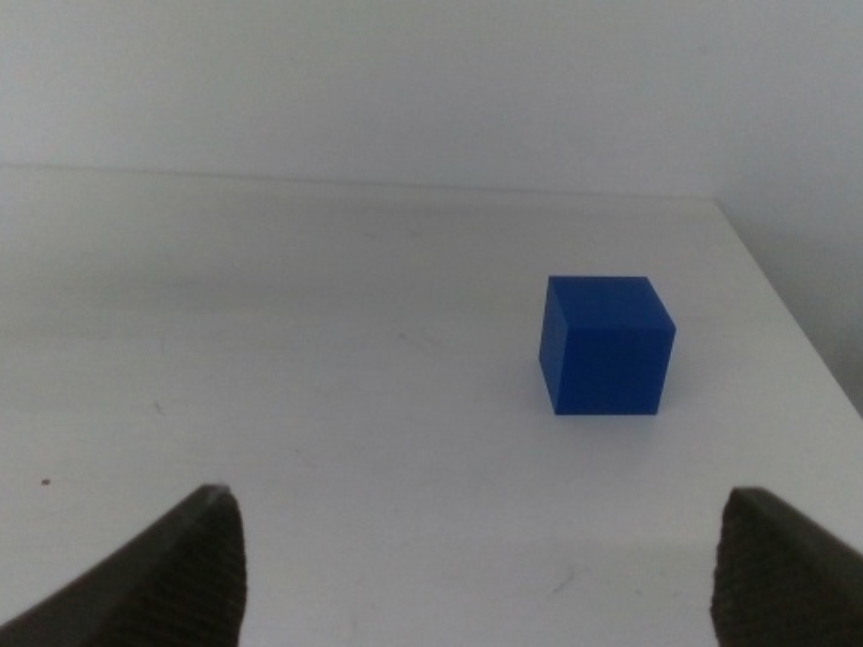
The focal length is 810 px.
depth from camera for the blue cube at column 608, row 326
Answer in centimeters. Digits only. 37.9
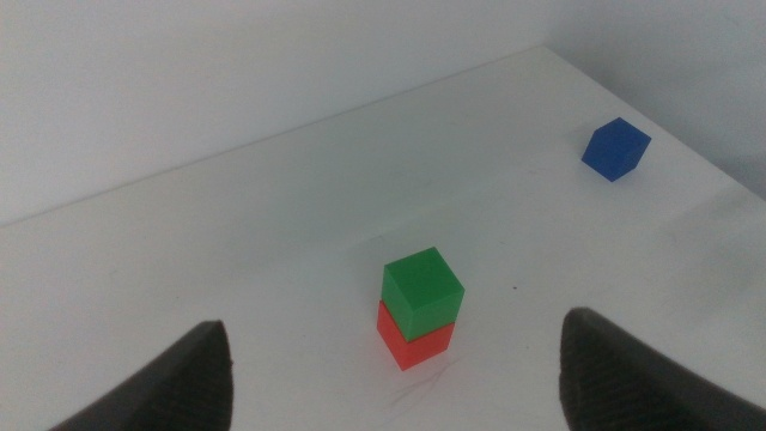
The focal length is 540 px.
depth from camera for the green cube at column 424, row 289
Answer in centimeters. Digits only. 44.3
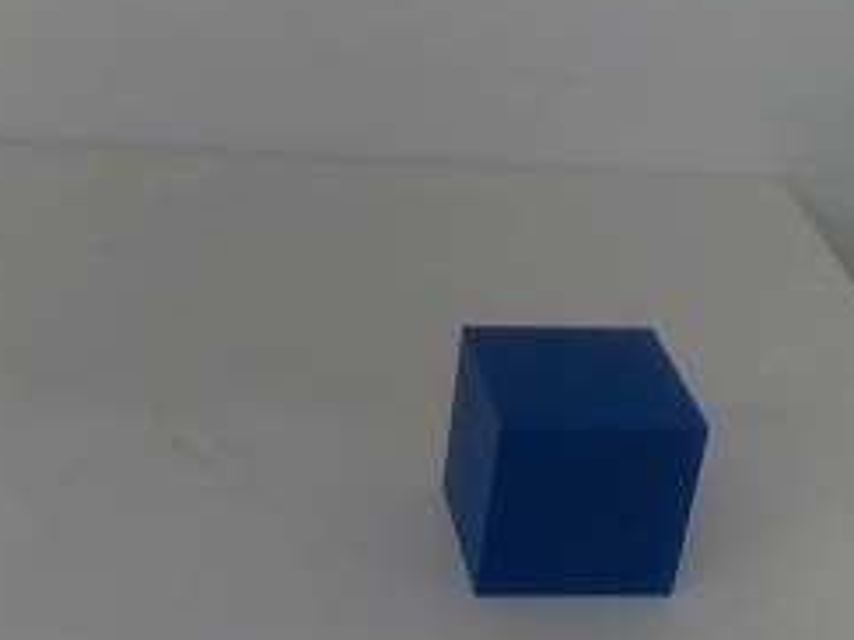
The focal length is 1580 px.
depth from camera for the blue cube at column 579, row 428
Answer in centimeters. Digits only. 37.7
